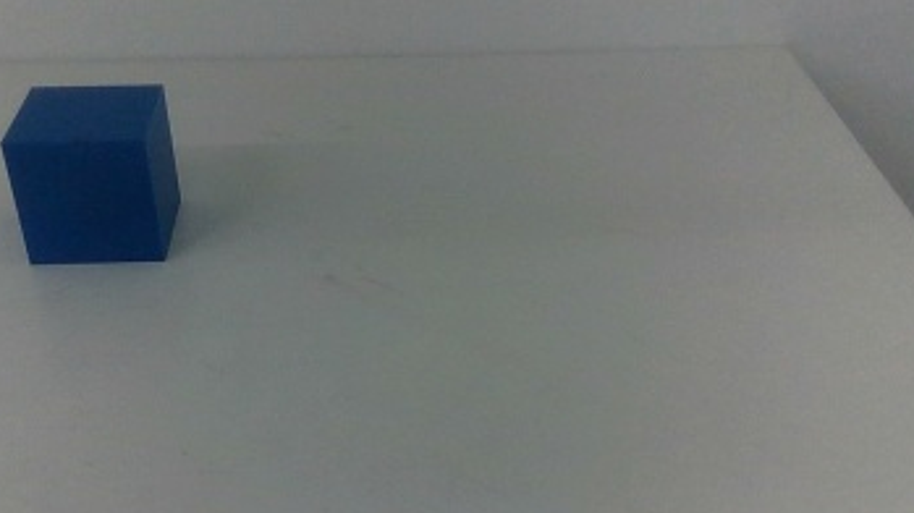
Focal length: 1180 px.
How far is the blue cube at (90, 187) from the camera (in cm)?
45.0
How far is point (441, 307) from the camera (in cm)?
43.5
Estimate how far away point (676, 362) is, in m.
0.404
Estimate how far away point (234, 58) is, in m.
0.631
